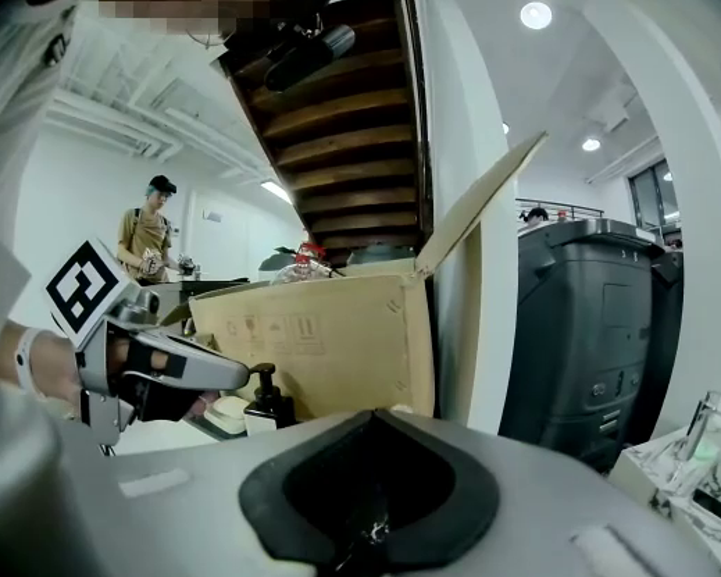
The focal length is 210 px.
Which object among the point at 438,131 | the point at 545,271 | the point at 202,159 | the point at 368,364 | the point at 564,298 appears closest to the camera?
the point at 368,364

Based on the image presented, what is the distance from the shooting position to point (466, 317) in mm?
611

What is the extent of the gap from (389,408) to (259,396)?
0.722 feet

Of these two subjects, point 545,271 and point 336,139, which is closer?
point 545,271

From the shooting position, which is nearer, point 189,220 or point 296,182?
point 296,182

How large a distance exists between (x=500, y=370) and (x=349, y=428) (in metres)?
0.523

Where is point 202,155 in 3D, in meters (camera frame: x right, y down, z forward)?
(-2.002, -1.703, 2.102)

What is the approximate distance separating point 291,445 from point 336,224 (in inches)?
93.79

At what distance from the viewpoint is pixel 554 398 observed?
1.432 ft

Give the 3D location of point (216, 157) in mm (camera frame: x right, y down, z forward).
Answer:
(-1717, -1564, 2046)

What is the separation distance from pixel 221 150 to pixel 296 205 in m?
1.073

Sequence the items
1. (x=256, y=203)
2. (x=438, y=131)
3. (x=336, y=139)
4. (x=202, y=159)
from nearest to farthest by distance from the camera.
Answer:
(x=438, y=131) < (x=336, y=139) < (x=202, y=159) < (x=256, y=203)

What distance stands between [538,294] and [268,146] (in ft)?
6.861

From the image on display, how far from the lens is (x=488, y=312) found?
45.0cm

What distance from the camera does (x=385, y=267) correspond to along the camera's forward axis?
830 mm

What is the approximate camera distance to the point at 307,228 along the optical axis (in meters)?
2.348

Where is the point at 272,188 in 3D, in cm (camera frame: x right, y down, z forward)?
(-124.1, -142.2, 276.2)

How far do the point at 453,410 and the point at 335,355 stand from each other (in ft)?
2.127

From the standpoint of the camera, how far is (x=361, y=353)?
0.296 meters

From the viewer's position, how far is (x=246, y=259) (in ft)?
10.220

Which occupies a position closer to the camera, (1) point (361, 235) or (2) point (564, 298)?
(2) point (564, 298)

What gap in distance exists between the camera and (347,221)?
226.5 centimetres

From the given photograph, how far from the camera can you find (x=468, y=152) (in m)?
0.501
